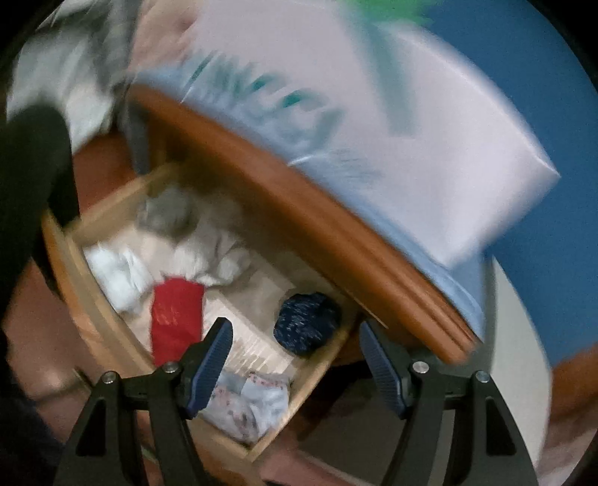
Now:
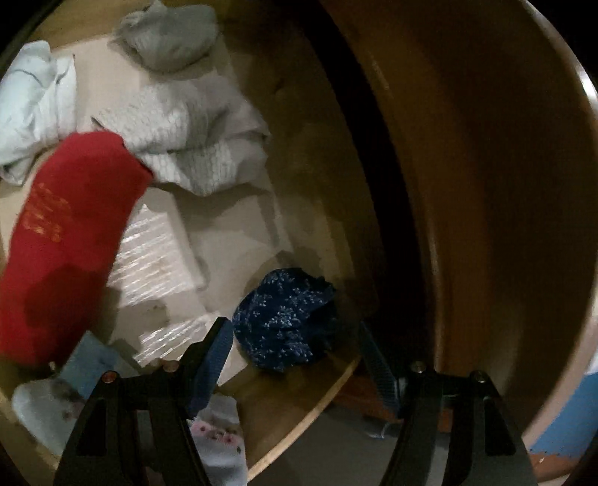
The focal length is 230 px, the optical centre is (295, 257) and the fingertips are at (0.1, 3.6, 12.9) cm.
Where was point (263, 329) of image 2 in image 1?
[287, 331]
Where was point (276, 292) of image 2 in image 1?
[287, 310]
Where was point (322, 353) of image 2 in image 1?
[329, 332]
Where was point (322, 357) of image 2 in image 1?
[329, 334]
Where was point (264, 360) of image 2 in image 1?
[294, 347]
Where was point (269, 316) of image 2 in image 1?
[288, 324]
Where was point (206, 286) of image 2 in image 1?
[253, 323]
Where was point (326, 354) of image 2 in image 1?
[332, 331]
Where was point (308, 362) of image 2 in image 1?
[320, 340]
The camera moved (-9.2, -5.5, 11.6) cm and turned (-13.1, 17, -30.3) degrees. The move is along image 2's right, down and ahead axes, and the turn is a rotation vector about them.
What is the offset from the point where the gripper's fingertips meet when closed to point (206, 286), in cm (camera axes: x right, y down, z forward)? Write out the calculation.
Same point in image 1: (253, 323)
Lens distortion: small
With the camera's turn undone = (253, 323) rotated by (13.1, -17, 30.3) degrees = (164, 224)
Shift in y = 224 - 286 = -62 px
Pixels from centre = 224 - 257 = -33 px
Depth = (focal length · move down - pixels from centre · move ahead) / shift = (230 · (-5.5) - (-33) · 11.6) / (-62) = (-1265 - (-382.8)) / (-62) = -882.2 / (-62) = 14.2 cm
Right of the camera ≈ -5.8 cm
Down from the camera ≈ 1.9 cm
Offset = (right, down, depth) - fingertips = (-5.8, 1.9, 14.2) - (0.1, 3.6, 12.9) = (-5.9, -1.7, 1.3) cm
Between the fingers? no
